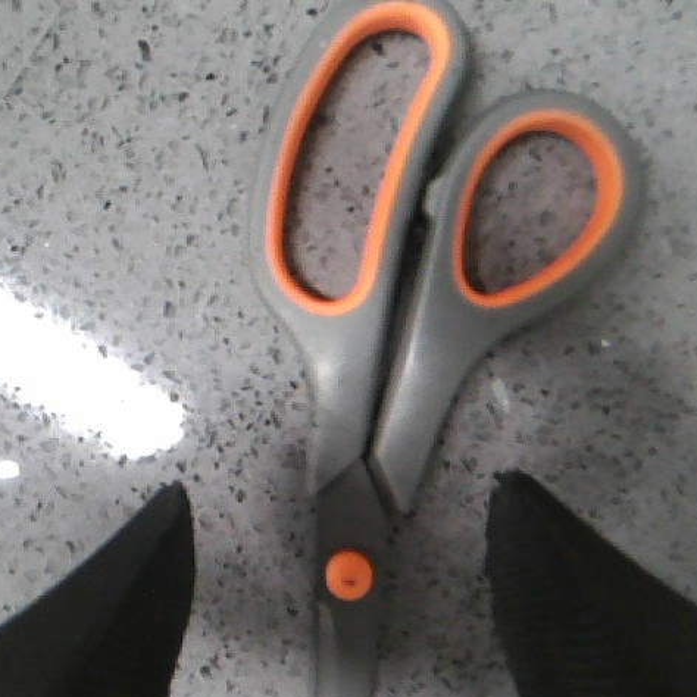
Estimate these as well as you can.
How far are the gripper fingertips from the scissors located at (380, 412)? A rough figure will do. 4cm
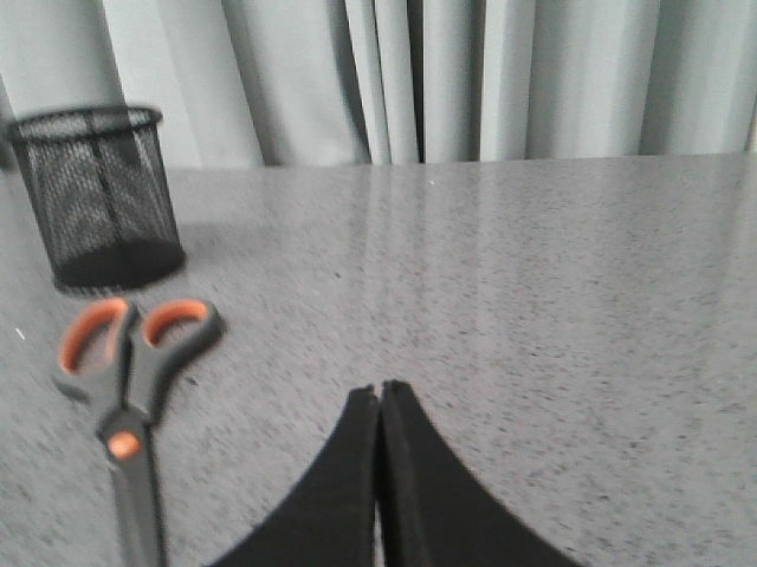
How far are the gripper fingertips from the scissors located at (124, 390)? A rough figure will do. 18cm
